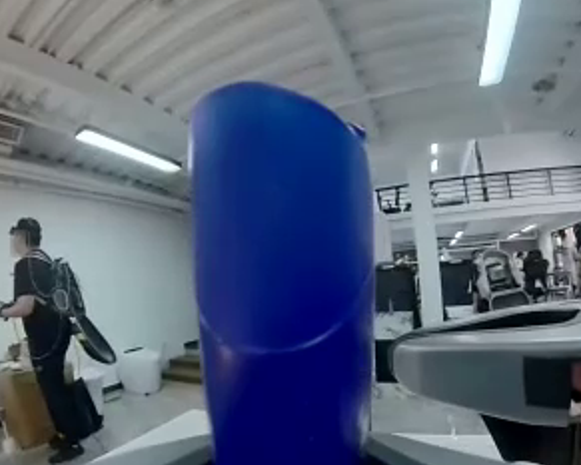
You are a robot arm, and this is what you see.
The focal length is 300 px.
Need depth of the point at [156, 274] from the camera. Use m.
About 4.290 metres.

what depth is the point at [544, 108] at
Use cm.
About 272.5 centimetres.

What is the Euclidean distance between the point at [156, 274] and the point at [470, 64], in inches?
About 180.4 inches.

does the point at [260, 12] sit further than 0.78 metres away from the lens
Yes.

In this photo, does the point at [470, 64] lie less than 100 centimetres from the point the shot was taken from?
No.

